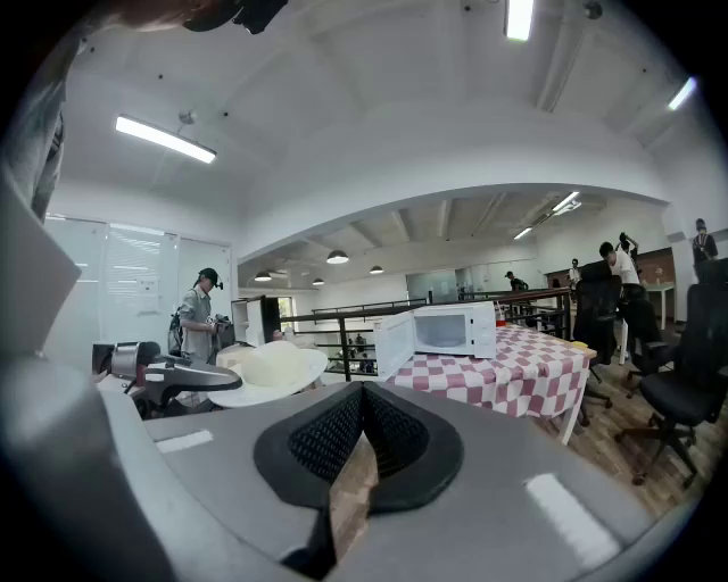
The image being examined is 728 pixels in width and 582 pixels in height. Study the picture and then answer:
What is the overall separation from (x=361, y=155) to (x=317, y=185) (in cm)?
78.3

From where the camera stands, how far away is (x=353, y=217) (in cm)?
220.3

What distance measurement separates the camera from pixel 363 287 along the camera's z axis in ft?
20.89

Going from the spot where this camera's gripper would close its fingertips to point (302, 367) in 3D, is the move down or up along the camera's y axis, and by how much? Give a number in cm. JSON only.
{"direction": "down", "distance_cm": 4.9}

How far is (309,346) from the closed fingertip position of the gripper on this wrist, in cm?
171.9

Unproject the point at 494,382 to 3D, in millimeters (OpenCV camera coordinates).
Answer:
(504, 352, 533)

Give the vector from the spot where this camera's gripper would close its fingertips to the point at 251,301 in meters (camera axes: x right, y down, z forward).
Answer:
(-1.030, 0.032, 1.301)

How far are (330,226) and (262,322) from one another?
1.66 metres

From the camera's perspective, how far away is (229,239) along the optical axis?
8.930ft

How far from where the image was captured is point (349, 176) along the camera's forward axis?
213.0 centimetres

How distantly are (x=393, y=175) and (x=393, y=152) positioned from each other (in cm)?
38.7

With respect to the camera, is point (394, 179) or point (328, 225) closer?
point (394, 179)

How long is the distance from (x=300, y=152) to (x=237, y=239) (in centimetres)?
204.1

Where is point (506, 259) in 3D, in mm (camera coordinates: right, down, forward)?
(5279, -1226, 5303)

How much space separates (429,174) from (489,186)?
2.398ft

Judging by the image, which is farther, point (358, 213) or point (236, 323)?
point (358, 213)

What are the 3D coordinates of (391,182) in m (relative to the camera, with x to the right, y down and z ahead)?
(0.332, -1.379, 1.923)

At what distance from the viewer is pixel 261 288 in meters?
5.47

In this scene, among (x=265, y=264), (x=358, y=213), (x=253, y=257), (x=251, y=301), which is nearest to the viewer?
(x=251, y=301)

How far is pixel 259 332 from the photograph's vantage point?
131.4cm

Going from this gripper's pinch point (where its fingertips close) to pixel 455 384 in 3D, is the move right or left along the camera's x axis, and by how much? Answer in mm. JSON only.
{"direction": "right", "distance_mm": 367}

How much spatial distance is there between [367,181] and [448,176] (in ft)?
3.33

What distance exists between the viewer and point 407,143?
1.84 metres

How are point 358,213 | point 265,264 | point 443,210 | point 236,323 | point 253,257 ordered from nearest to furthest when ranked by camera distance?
point 236,323 < point 358,213 < point 253,257 < point 443,210 < point 265,264

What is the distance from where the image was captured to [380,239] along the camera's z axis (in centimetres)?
624.6

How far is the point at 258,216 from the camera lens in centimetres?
280.5

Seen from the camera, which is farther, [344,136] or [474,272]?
[474,272]
